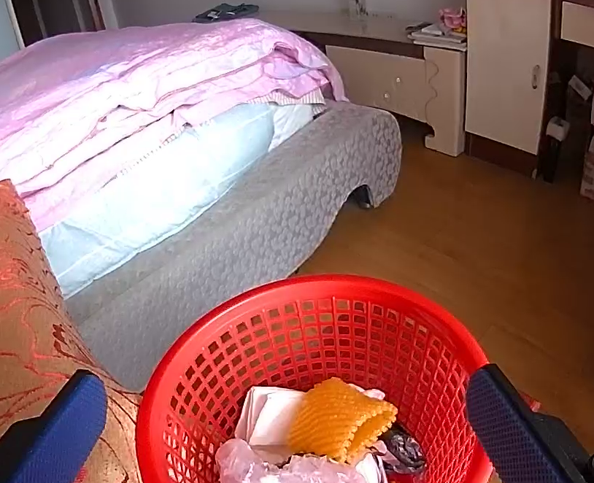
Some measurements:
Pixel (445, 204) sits 1.30 meters from the camera.
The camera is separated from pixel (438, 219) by 1.25 meters.
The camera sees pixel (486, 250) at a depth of 1.12 meters.
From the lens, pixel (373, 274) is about 1.11 meters away.
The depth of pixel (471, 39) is 1.24 meters.
